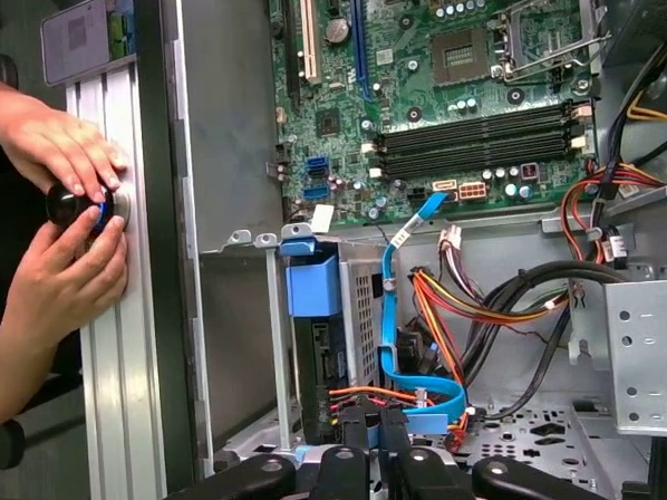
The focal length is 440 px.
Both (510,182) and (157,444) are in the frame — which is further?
(157,444)

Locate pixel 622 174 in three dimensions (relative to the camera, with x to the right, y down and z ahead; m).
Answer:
(0.177, -0.046, 0.266)

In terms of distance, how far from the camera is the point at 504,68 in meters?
0.321

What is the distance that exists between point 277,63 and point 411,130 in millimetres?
140

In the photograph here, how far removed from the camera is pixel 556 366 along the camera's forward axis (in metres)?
0.323

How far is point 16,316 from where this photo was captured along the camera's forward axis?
0.465 m

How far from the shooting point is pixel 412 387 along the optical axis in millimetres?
250

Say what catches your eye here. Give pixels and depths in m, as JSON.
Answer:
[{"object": "ribbed aluminium table", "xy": [121, 319], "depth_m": 0.475}, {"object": "person", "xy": [59, 151], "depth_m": 0.441}]

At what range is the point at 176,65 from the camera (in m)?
0.245

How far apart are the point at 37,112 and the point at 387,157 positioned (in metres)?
0.371

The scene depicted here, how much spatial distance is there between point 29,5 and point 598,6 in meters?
2.040

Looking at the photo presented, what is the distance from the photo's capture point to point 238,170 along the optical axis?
33.4 centimetres

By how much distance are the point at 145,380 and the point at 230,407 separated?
224mm

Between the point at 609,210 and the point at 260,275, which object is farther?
the point at 260,275

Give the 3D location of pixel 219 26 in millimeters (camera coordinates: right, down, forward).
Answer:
(-83, -163, 322)

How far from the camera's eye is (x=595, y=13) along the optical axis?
280 mm

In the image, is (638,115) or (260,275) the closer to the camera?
(638,115)

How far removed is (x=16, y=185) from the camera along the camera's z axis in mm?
619
